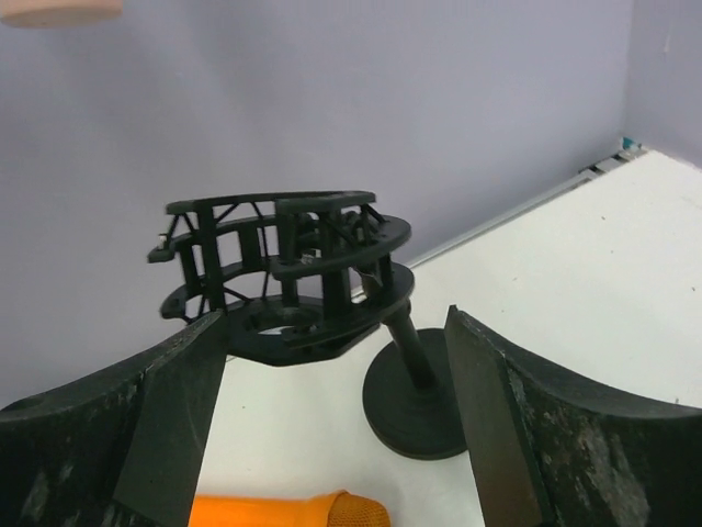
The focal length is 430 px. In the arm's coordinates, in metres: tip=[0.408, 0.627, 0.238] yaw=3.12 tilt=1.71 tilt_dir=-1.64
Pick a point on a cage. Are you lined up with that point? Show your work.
Cage: at (285, 275)
Where the gripper would land if it went straight down: (340, 330)
Gap right in the picture ≈ -0.012 m
Gap up in the picture ≈ 0.009 m
Picture right, in the arm's axes = (cos(yaw), sin(yaw)) = (cos(3.12), sin(3.12)) = (-1.000, 0.022)
Picture up, in the arm's axes = (-sin(yaw), cos(yaw)) = (-0.022, -1.000)
Move = gap right × picture right + gap up × picture up = -0.012 × (-1.000, 0.022) + 0.009 × (-0.022, -1.000) = (0.012, -0.009) m
Target = tip + move = (0.408, 0.627) + (0.012, -0.009) = (0.420, 0.618) m
Length of the move = √(0.012² + (-0.009)²) = 0.015 m
Lined up (within 0.02 m)? 0.015 < 0.02, so yes
